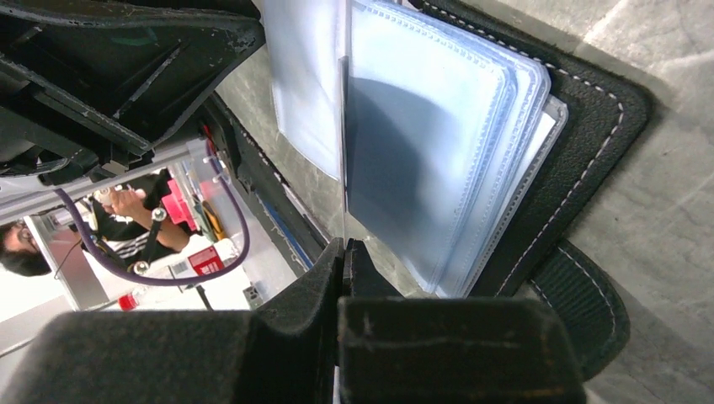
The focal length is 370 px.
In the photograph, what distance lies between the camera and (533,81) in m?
0.073

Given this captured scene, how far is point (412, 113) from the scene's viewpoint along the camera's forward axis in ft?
0.346

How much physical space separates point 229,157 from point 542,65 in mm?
341

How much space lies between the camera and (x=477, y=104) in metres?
0.085

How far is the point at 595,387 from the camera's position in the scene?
105 millimetres

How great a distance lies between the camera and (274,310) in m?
0.075

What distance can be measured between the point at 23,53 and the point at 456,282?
0.182 m

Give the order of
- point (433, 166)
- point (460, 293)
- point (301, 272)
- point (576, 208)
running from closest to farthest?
1. point (576, 208)
2. point (433, 166)
3. point (460, 293)
4. point (301, 272)

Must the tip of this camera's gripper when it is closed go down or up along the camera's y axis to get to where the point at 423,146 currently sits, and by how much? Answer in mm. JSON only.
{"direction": "up", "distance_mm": 35}

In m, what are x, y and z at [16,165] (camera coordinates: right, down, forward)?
(-0.166, -0.017, 0.172)

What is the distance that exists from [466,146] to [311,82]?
0.085m

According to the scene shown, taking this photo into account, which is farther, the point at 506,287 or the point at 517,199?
the point at 506,287

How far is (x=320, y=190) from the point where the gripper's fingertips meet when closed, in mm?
82

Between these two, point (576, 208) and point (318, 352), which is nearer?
point (318, 352)

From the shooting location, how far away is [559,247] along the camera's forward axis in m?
0.093

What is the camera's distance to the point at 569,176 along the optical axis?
0.080 metres

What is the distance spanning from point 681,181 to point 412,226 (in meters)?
0.080

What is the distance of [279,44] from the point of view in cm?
16.4

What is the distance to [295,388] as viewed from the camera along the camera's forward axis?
2.10 inches

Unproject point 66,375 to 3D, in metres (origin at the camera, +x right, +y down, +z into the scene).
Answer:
(-0.024, 0.014, 0.030)

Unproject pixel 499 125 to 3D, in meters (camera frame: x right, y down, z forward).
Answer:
(0.032, -0.017, 0.084)

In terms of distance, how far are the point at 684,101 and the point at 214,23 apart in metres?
0.172

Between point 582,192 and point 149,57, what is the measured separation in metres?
0.179

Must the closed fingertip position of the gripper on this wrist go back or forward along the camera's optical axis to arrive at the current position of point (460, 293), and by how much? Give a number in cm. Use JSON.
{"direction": "back", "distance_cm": 1.8}

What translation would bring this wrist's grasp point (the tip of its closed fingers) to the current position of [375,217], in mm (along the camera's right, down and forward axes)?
(11, -11, 7)

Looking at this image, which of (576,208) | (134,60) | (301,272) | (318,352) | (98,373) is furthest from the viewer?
(301,272)

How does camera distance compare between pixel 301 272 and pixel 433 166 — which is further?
pixel 301 272
